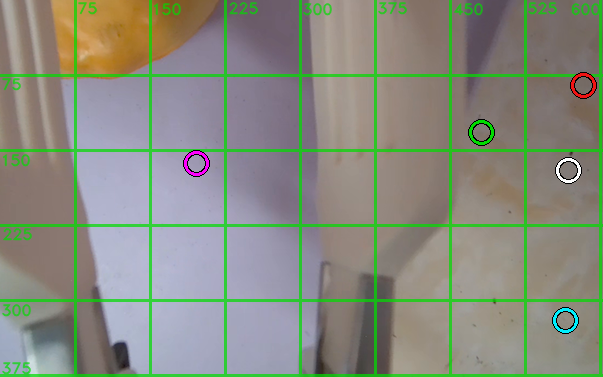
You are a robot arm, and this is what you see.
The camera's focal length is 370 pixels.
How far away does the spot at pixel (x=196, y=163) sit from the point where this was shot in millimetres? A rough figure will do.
149 mm.
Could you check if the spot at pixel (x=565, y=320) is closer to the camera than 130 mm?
No.
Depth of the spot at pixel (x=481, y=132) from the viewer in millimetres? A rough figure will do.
194 mm.
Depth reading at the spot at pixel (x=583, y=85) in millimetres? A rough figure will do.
204 mm.
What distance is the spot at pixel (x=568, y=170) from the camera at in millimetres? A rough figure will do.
216 mm.
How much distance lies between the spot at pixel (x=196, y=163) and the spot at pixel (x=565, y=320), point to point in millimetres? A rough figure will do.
223 mm.
